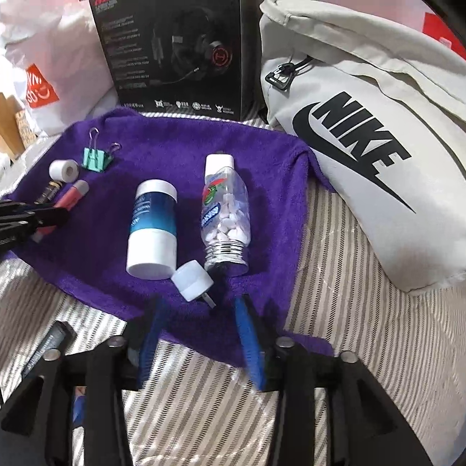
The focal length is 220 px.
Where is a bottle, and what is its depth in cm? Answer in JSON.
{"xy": [224, 222], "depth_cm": 15.0}
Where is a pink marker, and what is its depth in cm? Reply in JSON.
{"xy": [77, 191], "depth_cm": 21.3}
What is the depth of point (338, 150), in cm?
15.0
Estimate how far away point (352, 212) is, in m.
0.18
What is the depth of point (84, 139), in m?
0.26
